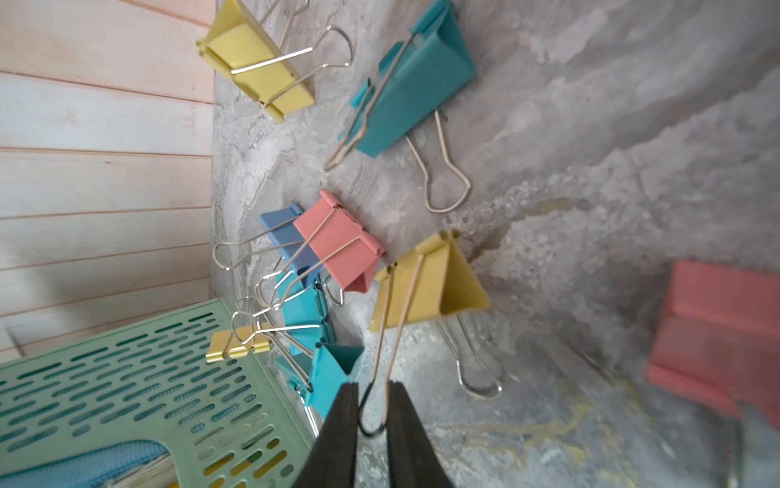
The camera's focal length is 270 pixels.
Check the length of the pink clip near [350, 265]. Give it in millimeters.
51

